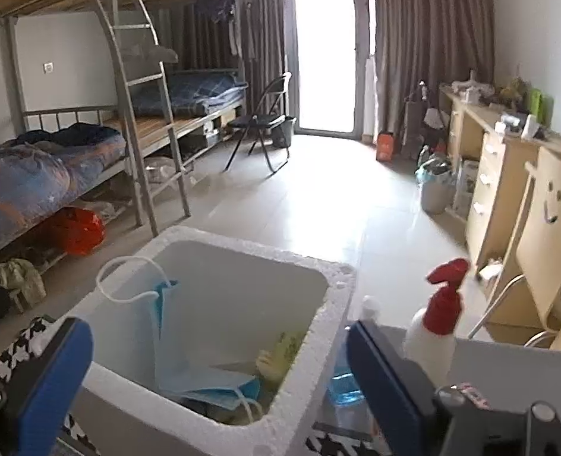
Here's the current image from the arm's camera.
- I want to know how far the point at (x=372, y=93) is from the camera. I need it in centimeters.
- Approximately 343.0 centimeters
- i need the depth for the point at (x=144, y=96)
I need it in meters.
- Approximately 2.923 meters
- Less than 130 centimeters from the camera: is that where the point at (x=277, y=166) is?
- No
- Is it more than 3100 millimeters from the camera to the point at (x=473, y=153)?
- No
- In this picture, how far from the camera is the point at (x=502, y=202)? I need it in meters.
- Approximately 1.500 meters
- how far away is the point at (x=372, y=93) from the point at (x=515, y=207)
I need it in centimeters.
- Approximately 232.3 centimeters
